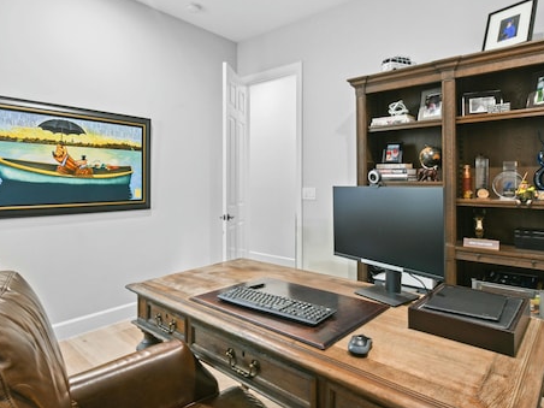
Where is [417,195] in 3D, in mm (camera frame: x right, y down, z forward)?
(557, -33, 1430)

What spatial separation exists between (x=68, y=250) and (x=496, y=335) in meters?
2.92

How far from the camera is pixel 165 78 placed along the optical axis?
11.6 ft

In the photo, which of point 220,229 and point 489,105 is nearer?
point 489,105

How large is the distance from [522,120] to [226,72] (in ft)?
7.43

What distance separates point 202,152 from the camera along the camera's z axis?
12.7 feet

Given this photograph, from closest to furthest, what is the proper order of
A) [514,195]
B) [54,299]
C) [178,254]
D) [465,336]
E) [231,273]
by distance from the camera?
[465,336] < [231,273] < [514,195] < [54,299] < [178,254]

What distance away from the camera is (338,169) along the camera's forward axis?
11.1ft

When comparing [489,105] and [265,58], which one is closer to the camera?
[489,105]

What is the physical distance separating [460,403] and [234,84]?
3215 millimetres

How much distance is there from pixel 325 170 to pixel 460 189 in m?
1.27

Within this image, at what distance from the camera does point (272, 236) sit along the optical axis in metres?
4.77

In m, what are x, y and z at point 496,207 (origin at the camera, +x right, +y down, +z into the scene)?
(1.50, 0.02, 2.47)

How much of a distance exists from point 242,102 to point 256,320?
2.87 metres

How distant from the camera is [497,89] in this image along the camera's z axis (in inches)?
96.9

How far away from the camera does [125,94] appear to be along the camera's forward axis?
10.7 feet

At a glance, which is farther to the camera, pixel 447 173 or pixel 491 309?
pixel 447 173

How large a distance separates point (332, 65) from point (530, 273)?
7.44 feet

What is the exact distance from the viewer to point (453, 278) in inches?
92.9

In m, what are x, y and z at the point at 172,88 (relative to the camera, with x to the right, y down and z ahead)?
(-0.94, -1.10, 3.58)

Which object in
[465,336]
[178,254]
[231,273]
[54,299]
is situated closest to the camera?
[465,336]

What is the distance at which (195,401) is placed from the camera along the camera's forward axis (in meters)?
1.39

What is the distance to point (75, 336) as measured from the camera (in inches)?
118
